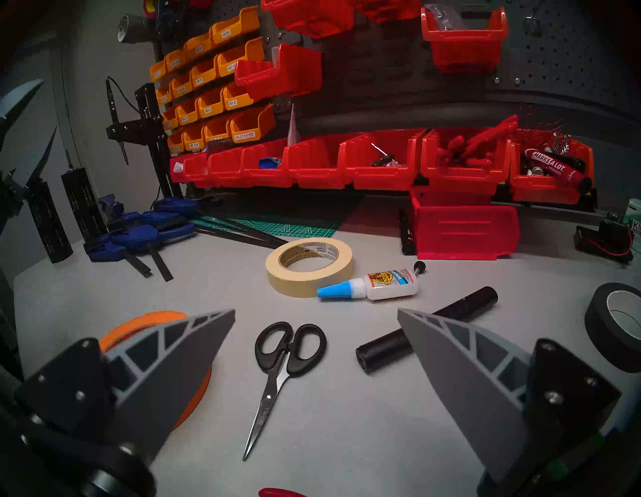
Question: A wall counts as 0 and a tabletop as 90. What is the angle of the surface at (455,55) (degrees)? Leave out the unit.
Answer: 43

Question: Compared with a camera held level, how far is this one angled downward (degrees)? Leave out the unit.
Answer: 27

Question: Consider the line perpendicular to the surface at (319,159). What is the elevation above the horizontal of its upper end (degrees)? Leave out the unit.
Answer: 7

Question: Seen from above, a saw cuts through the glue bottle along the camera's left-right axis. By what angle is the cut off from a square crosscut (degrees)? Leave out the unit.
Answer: 89

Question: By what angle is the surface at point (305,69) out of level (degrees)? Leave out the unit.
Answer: 83

